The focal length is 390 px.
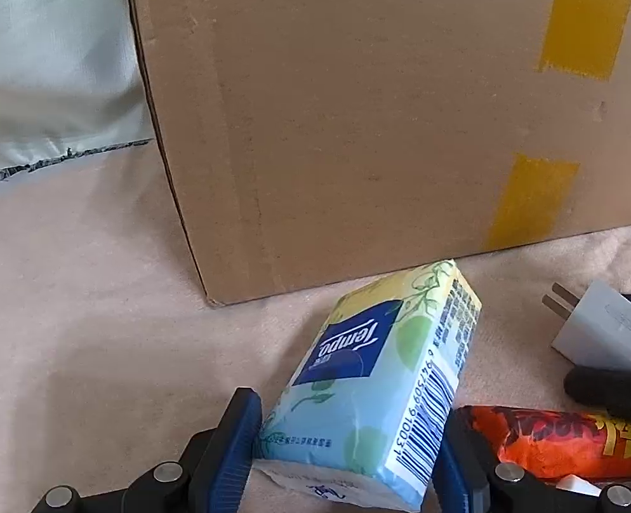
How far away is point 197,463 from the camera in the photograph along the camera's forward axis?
7.9cm

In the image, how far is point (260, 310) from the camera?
7.60 inches

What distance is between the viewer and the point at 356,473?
74 mm

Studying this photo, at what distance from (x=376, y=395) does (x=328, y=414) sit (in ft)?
0.044

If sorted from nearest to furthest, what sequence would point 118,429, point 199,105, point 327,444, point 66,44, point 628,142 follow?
point 327,444
point 199,105
point 118,429
point 628,142
point 66,44

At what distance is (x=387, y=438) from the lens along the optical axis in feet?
0.257

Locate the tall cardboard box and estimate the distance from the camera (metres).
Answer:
[383, 105], 0.138 metres

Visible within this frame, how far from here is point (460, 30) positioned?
0.119 metres

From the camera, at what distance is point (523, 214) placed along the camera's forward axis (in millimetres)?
198

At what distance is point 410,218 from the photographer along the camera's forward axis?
0.595 feet

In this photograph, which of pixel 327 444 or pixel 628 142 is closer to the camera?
pixel 327 444

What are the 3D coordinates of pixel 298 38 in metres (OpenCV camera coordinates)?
(-0.007, -0.073, 0.115)

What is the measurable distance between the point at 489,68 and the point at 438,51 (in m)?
0.025

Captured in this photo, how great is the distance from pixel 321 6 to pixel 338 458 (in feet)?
0.429

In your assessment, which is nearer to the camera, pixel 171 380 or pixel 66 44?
pixel 171 380

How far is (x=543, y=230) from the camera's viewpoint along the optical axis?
8.40 inches

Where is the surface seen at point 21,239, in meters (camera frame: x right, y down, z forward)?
(-0.242, -0.020, 0.254)

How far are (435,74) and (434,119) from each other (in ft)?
0.065
